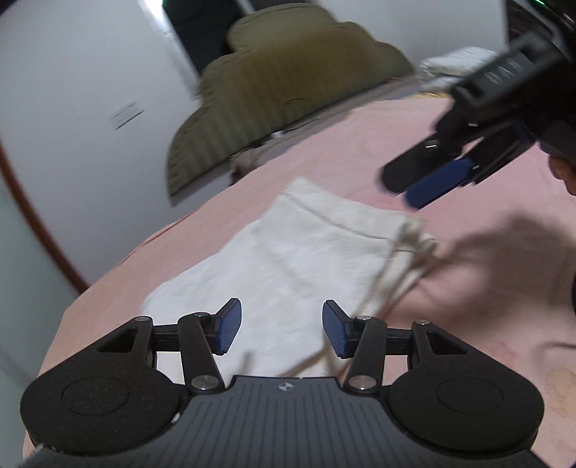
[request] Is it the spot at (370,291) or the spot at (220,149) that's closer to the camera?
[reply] The spot at (370,291)
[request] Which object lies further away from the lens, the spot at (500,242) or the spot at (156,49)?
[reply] The spot at (156,49)
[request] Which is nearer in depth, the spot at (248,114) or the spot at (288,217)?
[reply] The spot at (288,217)
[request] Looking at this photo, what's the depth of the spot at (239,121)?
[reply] 51.1 inches
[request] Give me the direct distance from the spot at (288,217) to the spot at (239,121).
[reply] 47.3 inches
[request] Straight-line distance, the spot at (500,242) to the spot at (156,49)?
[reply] 62.4 inches
